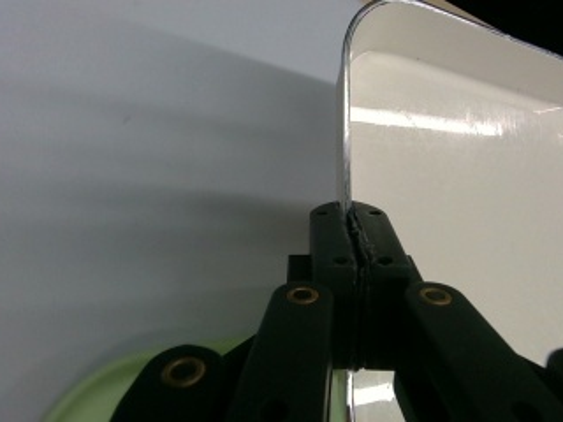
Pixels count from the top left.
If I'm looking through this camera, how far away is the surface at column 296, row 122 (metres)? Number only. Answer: 0.222
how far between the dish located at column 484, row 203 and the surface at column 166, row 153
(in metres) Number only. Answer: 0.139
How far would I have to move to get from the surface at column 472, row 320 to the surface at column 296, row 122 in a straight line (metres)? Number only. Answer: 0.179
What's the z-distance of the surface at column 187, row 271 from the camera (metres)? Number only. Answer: 0.165
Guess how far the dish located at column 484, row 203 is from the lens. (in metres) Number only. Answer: 0.146
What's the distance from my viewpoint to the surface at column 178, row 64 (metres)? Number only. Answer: 0.198
